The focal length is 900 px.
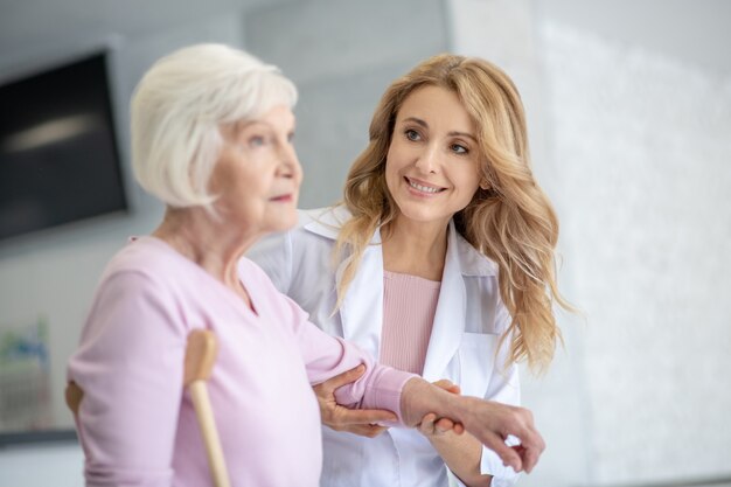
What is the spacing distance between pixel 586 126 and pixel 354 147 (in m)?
1.11

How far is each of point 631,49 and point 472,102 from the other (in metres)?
2.39

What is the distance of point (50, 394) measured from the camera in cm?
349

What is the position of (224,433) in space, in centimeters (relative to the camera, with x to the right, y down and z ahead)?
(-12, 17, 78)

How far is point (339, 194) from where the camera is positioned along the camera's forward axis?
8.73ft

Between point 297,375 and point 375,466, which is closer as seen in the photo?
point 297,375

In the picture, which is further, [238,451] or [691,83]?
[691,83]

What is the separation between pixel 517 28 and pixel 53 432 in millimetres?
2236

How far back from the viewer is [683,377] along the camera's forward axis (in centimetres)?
338

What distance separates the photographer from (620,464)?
331 cm

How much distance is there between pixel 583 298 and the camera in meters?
3.38

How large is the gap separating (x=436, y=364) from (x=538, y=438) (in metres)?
0.34

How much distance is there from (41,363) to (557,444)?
2056 millimetres

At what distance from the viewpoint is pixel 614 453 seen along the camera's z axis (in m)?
3.32

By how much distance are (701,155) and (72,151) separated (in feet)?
7.83

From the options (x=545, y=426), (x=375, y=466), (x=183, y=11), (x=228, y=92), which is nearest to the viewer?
(x=228, y=92)

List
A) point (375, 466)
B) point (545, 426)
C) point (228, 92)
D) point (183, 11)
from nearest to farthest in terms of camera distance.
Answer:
1. point (228, 92)
2. point (375, 466)
3. point (545, 426)
4. point (183, 11)

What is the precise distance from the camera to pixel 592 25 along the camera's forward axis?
339cm

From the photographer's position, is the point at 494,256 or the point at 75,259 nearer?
the point at 494,256

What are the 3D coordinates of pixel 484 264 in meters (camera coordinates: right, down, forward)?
(0.18, 0.03, 1.35)

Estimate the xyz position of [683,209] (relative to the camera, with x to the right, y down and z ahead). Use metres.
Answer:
(1.21, -0.13, 3.43)

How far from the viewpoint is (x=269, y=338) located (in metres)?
0.85

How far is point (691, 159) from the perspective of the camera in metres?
3.43
